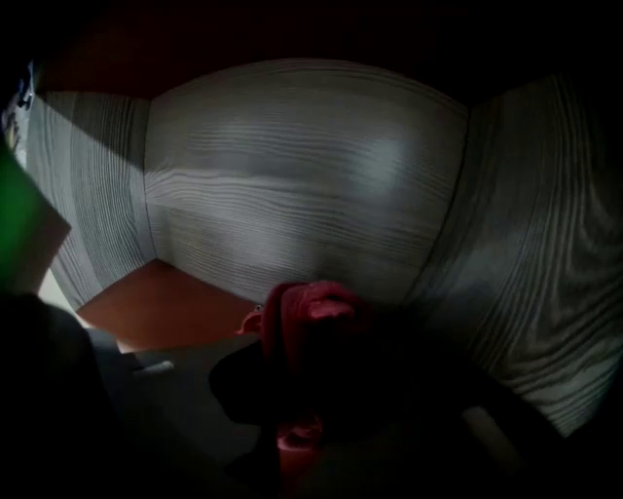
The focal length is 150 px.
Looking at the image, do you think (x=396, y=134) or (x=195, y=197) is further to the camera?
(x=195, y=197)

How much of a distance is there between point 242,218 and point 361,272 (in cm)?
10.2

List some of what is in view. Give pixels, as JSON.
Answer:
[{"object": "bunched red cloth", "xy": [313, 314]}]

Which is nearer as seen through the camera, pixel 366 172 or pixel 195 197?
pixel 366 172

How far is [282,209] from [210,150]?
0.078 metres

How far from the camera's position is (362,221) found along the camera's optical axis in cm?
9.5

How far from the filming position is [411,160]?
74mm

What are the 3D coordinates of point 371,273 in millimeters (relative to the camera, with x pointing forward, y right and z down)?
(109, 46, 19)

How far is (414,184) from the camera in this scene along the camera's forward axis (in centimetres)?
8.0

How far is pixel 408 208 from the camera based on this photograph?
0.086 m

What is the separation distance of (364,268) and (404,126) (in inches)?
3.99

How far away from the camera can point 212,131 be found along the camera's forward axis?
3.29 inches

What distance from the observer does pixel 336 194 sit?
9.2 centimetres

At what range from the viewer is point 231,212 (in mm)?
109

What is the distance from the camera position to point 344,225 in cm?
9.9

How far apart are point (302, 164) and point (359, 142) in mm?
39

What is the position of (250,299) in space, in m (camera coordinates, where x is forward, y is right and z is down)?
(0.142, -0.063, 0.053)
